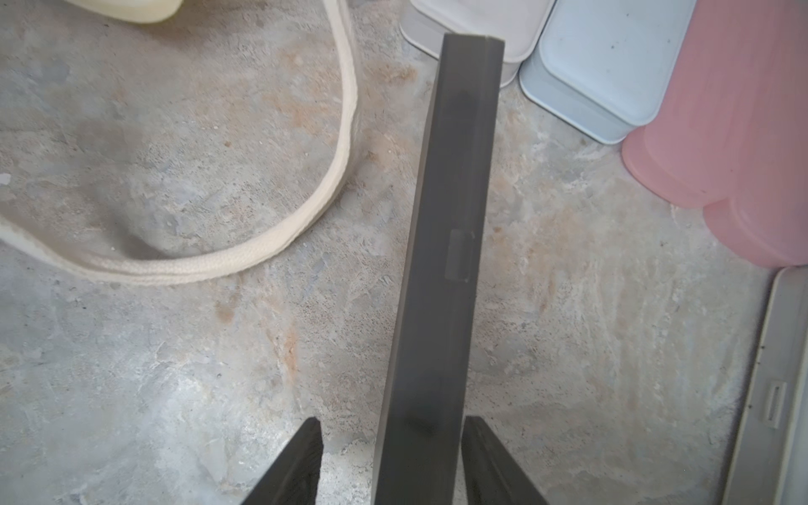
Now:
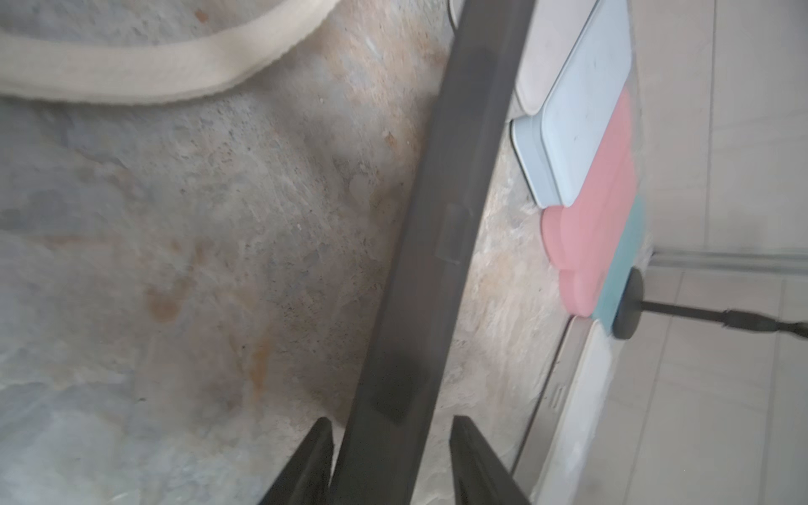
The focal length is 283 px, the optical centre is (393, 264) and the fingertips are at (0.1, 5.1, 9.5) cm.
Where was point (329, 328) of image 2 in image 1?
[344, 319]
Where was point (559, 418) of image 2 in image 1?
[785, 436]
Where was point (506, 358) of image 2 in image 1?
[620, 343]
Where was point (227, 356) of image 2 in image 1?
[266, 345]
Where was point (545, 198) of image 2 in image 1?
[608, 132]
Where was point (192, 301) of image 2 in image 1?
[240, 308]
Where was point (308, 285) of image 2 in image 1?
[319, 287]
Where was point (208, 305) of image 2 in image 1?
[250, 310]
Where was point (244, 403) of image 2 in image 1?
[283, 382]
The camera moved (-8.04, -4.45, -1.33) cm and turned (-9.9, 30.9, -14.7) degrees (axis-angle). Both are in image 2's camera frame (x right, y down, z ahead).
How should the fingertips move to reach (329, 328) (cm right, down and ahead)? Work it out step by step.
In image 1: (344, 319)
Lens distortion: small
Without the rotation = (344, 319) rotated by (9.9, -30.9, 14.7) degrees = (143, 236)
Parallax in x = 143 − 329 = -186 px
Pixels from centre = 143 − 393 = -250 px
Depth = (focal length × move right − pixels from centre × move ahead) / parallax = (283 × (-8.04) − (-250) × (-1.33)) / (-186) = (-2275.32 − 332.5) / (-186) = -2607.82 / (-186) = 14.0 cm
Right of the camera ≈ -3.1 cm
Down from the camera ≈ 2.9 cm
From the fingertips = (right, down, depth) − fingertips = (-3.1, 2.9, 14.0) − (0.1, 5.1, 9.5) = (-3.2, -2.2, 4.5) cm
Would the fingertips close on that exact spot? no
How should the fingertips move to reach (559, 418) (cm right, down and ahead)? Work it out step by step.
In image 1: (785, 436)
Lens distortion: small
Without the rotation = (785, 436) rotated by (9.9, -30.9, 14.7) degrees = (478, 372)
Parallax in x = 478 − 559 = -81 px
Pixels from centre = 478 − 393 = 85 px
Depth = (focal length × move right − pixels from centre × move ahead) / parallax = (283 × (-8.04) − 85 × (-1.33)) / (-81) = (-2275.32 − (-113.05)) / (-81) = -2162.27 / (-81) = 26.7 cm
Right of the camera ≈ 15.7 cm
Down from the camera ≈ 13.5 cm
From the fingertips = (right, down, depth) − fingertips = (15.7, 13.5, 26.7) − (0.1, 5.1, 9.5) = (15.6, 8.4, 17.2) cm
Would the fingertips close on that exact spot? no
